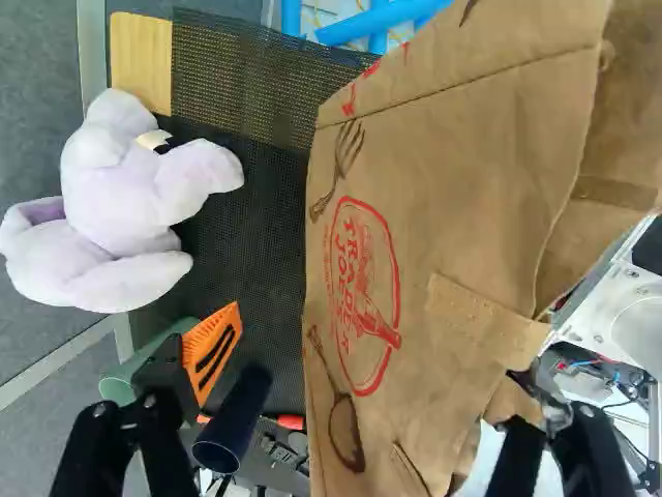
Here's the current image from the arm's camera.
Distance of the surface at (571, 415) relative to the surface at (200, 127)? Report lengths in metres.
0.476 m

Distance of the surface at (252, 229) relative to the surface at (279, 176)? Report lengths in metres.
0.101 m

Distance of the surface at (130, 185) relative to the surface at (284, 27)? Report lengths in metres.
0.704 m

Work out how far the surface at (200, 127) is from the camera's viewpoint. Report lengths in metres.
0.361 m

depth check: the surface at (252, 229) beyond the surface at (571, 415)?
Yes

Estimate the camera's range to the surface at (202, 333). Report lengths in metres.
0.142 m

